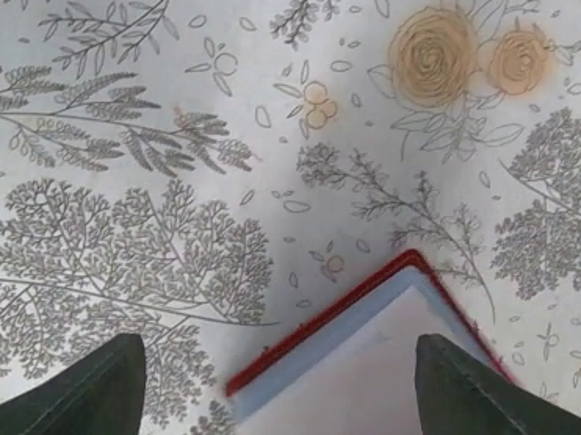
Q: Which is the more distant of pixel (539, 240) and pixel (320, 158)? Format: JSON
A: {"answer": "pixel (539, 240)"}
Q: From where this photo was taken, how far away is pixel (542, 315) in m? Format: JSON
A: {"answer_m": 0.330}
Q: I'd like to know the distance between pixel (320, 158) and pixel (539, 240). Measure in m. Format: JSON
A: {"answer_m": 0.120}
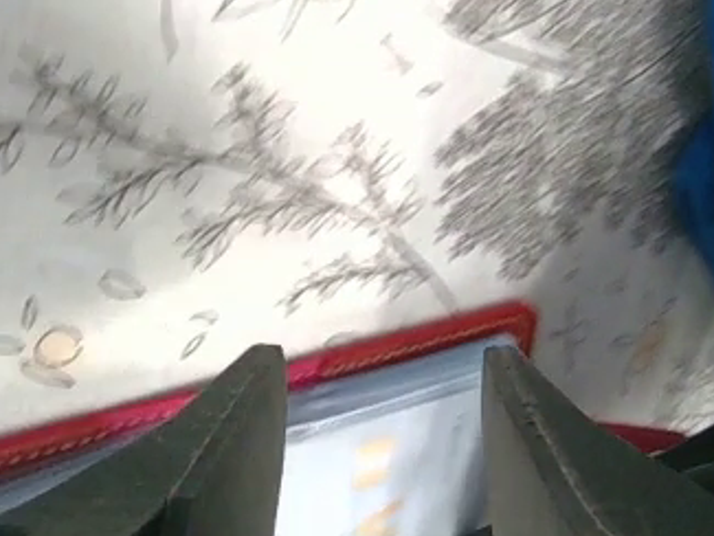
Q: Which is the more distant of pixel (664, 532) and pixel (473, 337)? Format: JSON
A: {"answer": "pixel (473, 337)"}
Q: From where this photo was taken, how far away is pixel (339, 148) in m? Format: JSON
A: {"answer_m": 0.171}
Q: I'd like to know the distance between pixel (302, 339) and pixel (339, 148). Measure in m. Format: JSON
A: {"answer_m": 0.039}
